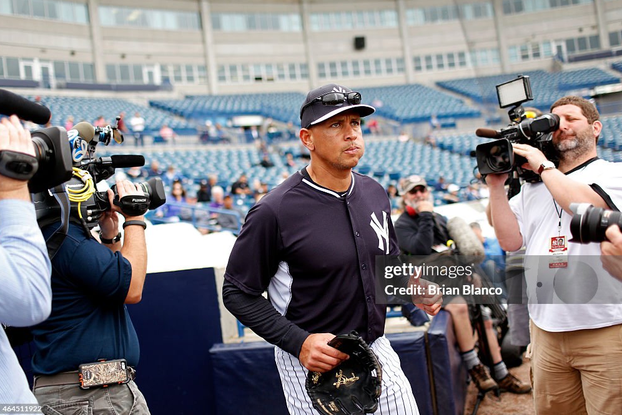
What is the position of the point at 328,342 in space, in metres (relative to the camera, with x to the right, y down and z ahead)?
(0.07, 0.52, 1.95)

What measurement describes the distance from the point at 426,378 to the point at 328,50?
33790 mm

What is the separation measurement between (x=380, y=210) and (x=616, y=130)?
1572 mm

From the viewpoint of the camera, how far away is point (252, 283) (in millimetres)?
2192

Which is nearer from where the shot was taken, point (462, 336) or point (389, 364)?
point (389, 364)

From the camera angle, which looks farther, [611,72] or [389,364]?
[611,72]

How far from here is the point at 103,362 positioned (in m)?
2.25

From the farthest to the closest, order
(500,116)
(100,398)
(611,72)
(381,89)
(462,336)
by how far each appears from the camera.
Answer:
(381,89) → (462,336) → (500,116) → (611,72) → (100,398)

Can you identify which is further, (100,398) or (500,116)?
(500,116)

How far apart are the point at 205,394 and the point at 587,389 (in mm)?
2464

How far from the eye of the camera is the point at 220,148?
2315cm

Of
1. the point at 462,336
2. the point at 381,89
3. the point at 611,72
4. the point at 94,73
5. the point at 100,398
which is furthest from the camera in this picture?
the point at 381,89

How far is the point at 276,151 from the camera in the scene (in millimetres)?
23075

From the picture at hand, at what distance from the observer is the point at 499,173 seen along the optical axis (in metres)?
2.75

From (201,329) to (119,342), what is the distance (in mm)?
1336

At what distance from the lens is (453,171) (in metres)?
19.2

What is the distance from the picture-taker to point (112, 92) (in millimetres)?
27791

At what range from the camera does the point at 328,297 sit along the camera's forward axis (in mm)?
2225

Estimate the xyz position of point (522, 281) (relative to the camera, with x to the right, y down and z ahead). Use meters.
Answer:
(1.29, 0.45, 3.08)

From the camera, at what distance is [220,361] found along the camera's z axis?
3.56 m

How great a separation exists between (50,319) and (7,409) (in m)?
0.81

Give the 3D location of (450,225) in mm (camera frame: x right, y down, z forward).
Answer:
(1266, 164, 4589)

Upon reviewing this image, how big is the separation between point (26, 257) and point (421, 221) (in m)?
3.42
